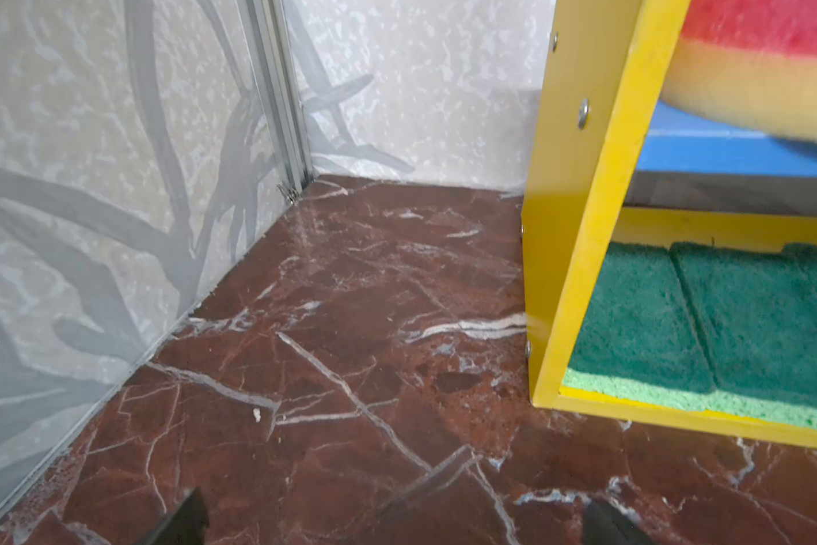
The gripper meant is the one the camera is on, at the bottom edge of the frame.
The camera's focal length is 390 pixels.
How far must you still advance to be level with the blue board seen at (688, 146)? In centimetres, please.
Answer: 6.7 centimetres
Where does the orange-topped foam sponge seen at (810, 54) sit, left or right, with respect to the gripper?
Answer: right
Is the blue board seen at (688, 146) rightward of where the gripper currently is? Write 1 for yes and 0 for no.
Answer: 1
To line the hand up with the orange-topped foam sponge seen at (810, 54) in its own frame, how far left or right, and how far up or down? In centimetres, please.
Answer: 11.3 centimetres to the right, 9.6 centimetres up
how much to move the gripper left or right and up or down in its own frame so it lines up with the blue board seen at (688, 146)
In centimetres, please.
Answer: 9.5 centimetres to the right, 7.4 centimetres up
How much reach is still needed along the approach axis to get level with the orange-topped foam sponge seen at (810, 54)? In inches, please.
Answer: 2.2 inches
